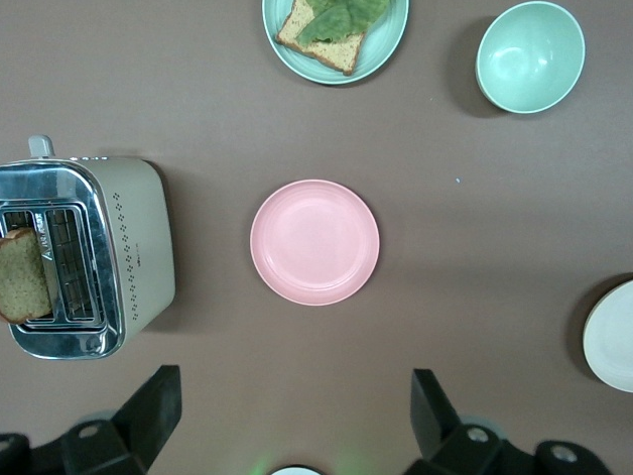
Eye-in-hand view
How far away from the viewer does the pale pink plate at x=313, y=241 sit in centimeters? 62.0 centimeters
Based on this photo, what's the distance between the spot at pixel x=229, y=71 and the pale pink plate at x=313, y=241 in centimeters? 28.4 centimeters
How far do you reckon the spot at pixel x=386, y=263 is from the spot at pixel x=83, y=312 in centimeters? 43.1 centimeters
Okay, how far behind the spot at pixel x=83, y=312 does the spot at pixel x=131, y=118 sit in centimeters? 10.8 centimeters
